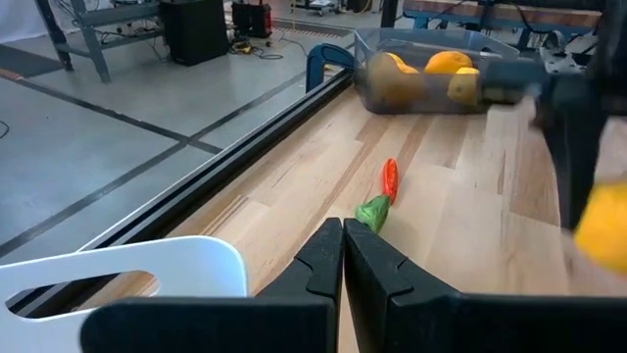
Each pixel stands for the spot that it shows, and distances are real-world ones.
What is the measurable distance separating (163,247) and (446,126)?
1.213ft

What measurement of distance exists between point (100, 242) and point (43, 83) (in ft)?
11.682

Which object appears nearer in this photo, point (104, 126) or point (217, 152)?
point (217, 152)

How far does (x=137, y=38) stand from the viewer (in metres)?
3.307

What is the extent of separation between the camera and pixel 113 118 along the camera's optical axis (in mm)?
2294

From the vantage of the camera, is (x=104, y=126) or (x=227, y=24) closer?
(x=104, y=126)

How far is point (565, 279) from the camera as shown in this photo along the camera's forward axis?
0.724ft

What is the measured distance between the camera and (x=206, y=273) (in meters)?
0.136

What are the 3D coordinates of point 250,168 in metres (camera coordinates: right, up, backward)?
(-0.066, 0.011, -0.321)

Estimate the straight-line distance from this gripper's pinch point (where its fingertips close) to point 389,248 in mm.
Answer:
31

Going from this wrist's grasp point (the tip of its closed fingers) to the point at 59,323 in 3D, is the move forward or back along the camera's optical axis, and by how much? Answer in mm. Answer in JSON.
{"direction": "forward", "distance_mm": 26}

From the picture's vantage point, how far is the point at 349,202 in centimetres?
28.3

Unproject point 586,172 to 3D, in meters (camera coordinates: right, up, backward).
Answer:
(0.157, 0.004, -0.182)

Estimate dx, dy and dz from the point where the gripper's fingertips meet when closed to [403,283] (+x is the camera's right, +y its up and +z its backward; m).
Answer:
(0.007, -0.001, 0.047)

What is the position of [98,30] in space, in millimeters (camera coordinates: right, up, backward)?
(-2167, 1479, -3135)

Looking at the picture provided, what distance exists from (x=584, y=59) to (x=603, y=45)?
53.1cm

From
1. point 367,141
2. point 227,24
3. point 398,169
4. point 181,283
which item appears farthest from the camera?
point 227,24

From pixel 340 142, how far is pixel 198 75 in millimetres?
3100

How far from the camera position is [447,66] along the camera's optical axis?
0.463 m

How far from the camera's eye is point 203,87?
281.7cm

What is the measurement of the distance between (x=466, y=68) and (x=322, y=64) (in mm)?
229

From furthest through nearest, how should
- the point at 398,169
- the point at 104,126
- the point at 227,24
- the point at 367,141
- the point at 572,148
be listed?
the point at 227,24 > the point at 104,126 > the point at 367,141 > the point at 398,169 > the point at 572,148

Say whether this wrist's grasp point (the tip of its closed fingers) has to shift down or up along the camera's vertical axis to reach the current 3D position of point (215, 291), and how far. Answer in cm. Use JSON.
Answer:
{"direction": "down", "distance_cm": 3.0}

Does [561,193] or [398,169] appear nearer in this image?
[561,193]

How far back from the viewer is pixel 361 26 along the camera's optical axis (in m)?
4.677

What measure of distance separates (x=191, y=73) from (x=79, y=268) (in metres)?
3.374

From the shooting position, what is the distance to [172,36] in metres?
3.266
